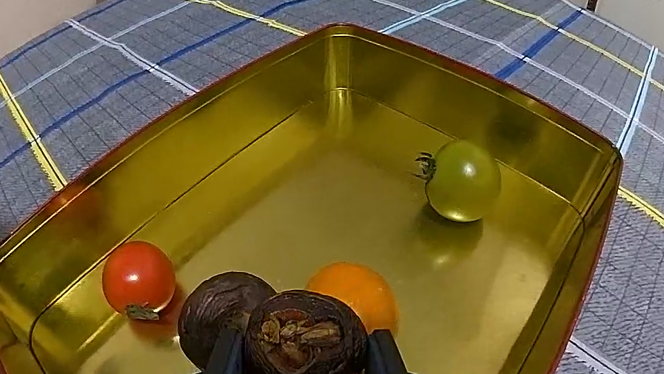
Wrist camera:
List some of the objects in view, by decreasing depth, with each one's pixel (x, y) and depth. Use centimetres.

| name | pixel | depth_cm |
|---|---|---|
| green tomato | [463, 180] | 17.2 |
| red tomato | [139, 279] | 15.3 |
| orange fruit | [361, 288] | 13.9 |

